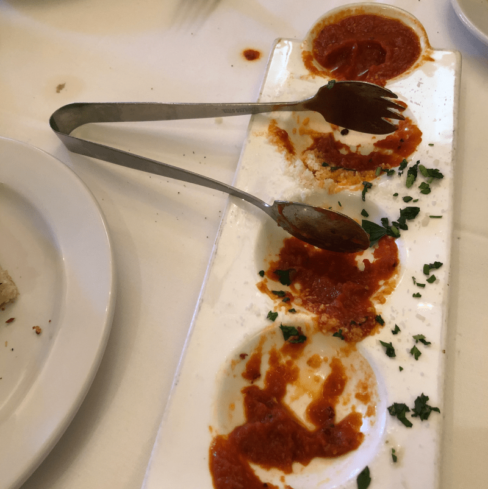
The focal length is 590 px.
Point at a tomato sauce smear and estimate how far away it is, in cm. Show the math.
Position in the image: (337, 285)
Edge pixels: (266, 273), (390, 292)
Apparent size = sqrt((390 - 266)**2 + (292 - 273)**2) = 125 px
True size ~ 6.7 cm
Depth = focal length * true size / apparent size = 590 * 6.7 / 125 = 31.6 cm
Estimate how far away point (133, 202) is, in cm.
35.8
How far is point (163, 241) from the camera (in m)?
0.34
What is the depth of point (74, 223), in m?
0.32
